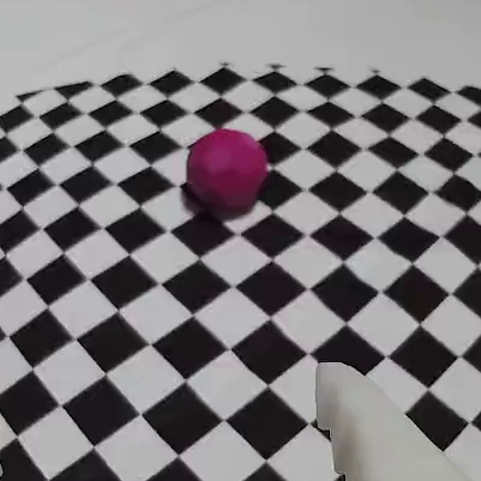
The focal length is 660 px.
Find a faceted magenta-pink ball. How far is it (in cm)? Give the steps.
Pixel: (227, 160)
Opposite edges: (187, 169), (266, 169)
Apparent size = 266 − 187 = 79 px
Physical size ≈ 3.2 cm
Distance = focal length × physical size / apparent size = 660 × 3.2 / 79 = 26.7 cm
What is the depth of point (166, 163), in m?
0.299
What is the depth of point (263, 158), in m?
0.265
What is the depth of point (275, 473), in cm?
20.2
